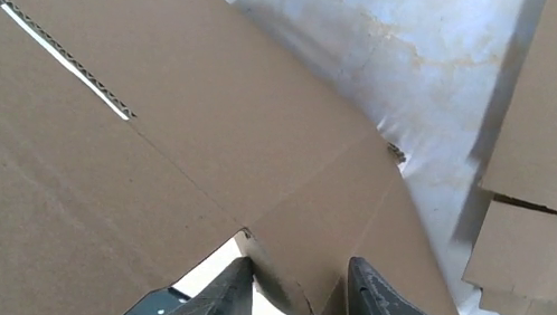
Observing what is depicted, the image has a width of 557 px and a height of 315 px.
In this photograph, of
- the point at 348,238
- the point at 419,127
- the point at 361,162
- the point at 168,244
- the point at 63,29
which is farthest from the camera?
the point at 419,127

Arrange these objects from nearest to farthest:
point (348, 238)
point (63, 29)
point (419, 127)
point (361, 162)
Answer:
point (63, 29) → point (348, 238) → point (361, 162) → point (419, 127)

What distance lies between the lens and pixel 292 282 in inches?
5.28

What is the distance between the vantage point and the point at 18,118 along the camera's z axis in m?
0.119

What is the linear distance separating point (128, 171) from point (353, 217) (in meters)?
0.100

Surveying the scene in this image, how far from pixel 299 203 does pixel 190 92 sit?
0.056 metres

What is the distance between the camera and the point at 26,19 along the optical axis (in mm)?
146

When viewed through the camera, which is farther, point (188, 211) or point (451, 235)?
point (451, 235)

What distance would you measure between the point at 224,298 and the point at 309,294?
39mm

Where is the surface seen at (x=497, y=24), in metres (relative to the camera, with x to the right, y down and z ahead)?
(0.129, -0.079, 0.281)

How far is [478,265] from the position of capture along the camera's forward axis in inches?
10.98

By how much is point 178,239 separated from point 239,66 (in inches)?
4.98

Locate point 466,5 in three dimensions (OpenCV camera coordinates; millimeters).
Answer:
(112, -90, 285)

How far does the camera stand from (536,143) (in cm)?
25.7

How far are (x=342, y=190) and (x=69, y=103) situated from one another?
111 mm

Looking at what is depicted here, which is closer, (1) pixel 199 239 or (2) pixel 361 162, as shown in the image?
(1) pixel 199 239

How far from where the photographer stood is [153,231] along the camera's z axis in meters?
0.117

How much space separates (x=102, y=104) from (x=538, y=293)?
26.6cm

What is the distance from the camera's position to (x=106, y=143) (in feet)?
0.424

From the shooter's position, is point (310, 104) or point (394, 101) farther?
point (394, 101)

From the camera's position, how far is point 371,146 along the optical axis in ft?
0.917

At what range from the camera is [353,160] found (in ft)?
0.788

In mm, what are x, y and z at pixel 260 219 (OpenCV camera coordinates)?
(-5, 19, 144)
